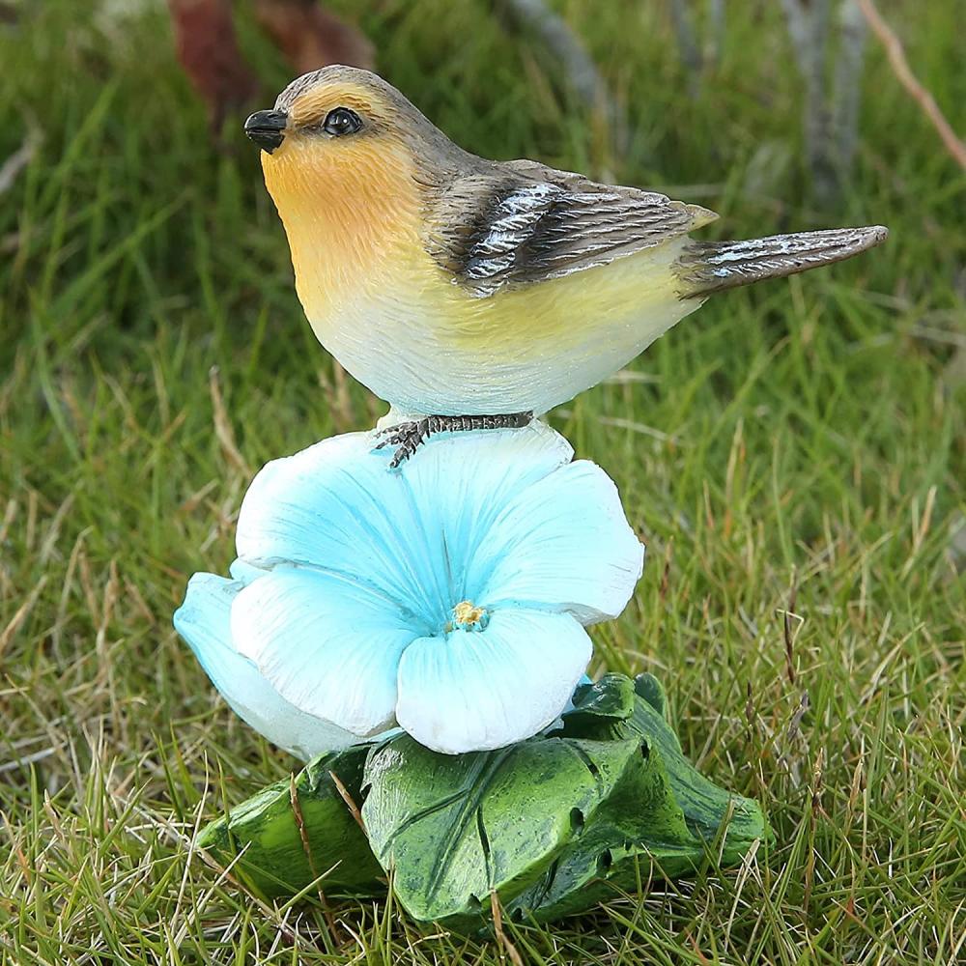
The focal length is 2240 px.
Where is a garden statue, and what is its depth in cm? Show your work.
Position in the image: (459, 530)
Edges: (453, 924), (465, 154)
Span in the image = √((465 - 453)² + (924 - 154)²) = 770 px
Actual span ≈ 15.3 cm
Distance = focal length × actual span / span in the image = 2240 × 15.3 / 770 = 44.5 cm
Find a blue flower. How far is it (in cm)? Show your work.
Position in the image: (414, 589)
Edges: (190, 643), (635, 539)
Span in the image = √((635 - 190)² + (643 - 539)²) = 457 px
Actual span ≈ 9.1 cm
Distance = focal length × actual span / span in the image = 2240 × 9.1 / 457 = 44.6 cm
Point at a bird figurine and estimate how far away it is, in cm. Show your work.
Position in the image: (481, 258)
Edges: (278, 210), (877, 243)
Span in the image = √((877 - 278)² + (243 - 210)²) = 600 px
Actual span ≈ 11.8 cm
Distance = focal length × actual span / span in the image = 2240 × 11.8 / 600 = 44.1 cm
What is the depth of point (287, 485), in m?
0.452
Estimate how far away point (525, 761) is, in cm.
44.6
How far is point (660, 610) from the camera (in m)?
0.555
